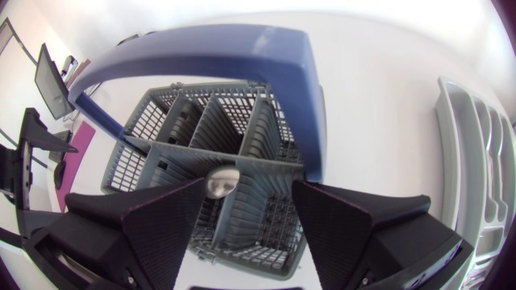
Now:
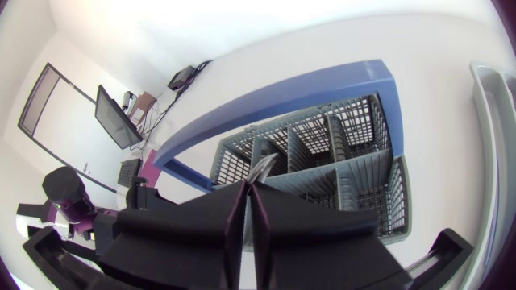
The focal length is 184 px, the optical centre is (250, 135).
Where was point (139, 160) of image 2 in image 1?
[70, 132]
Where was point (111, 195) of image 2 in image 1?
[42, 170]
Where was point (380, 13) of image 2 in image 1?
[348, 14]
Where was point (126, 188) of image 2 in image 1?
[54, 163]
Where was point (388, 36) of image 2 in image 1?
[351, 36]
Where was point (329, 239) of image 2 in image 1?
on the gripper
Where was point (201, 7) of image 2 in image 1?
out of view
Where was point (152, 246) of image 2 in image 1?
on the gripper
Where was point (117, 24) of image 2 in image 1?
out of view
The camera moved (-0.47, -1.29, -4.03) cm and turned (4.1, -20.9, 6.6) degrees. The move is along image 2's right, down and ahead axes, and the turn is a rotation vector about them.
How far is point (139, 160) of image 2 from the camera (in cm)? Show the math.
Same point in image 1: (70, 132)
Lens distortion: too large to triangulate
Depth by eye ≈ 82.7 cm
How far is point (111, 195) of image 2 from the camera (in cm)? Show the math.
Same point in image 1: (42, 170)
Lens distortion: too large to triangulate
Depth by eye ≈ 207.5 cm
